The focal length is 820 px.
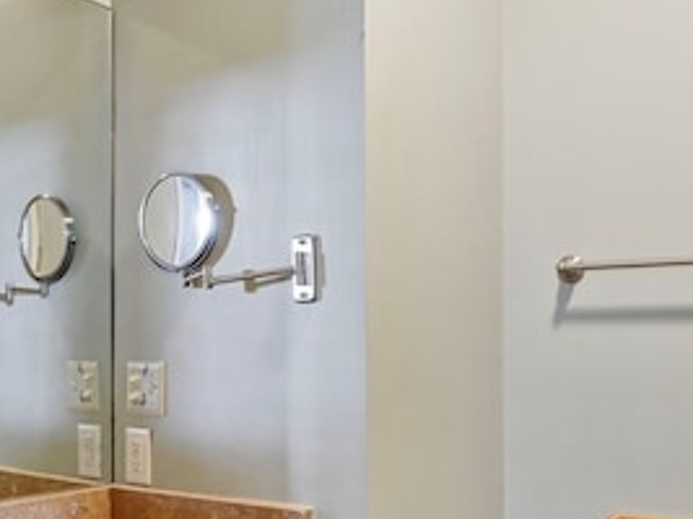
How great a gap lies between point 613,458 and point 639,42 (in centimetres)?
87

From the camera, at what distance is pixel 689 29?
1.74m

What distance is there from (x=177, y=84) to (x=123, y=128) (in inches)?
7.1

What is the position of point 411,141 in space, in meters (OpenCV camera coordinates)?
(0.12, -0.21, 1.55)

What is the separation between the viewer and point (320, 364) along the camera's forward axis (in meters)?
1.42

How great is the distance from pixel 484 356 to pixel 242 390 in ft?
1.78

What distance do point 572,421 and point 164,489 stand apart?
0.87 meters

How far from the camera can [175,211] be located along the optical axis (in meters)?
1.64

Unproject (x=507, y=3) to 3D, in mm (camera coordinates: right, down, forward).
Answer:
(361, -562, 1946)

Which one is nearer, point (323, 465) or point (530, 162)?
point (323, 465)

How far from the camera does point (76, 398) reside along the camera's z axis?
68.2 inches

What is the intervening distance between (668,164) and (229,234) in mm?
899

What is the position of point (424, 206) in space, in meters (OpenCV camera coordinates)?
(0.15, -0.09, 1.58)

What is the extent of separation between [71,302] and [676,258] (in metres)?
1.26

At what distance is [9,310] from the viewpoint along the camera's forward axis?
1.67 meters

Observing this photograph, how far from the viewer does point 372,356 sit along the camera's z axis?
4.56 feet

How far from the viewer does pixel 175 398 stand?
164cm

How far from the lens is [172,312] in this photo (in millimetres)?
1670

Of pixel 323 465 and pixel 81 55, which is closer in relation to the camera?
pixel 323 465

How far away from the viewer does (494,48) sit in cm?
191

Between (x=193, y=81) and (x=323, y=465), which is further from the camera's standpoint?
(x=193, y=81)
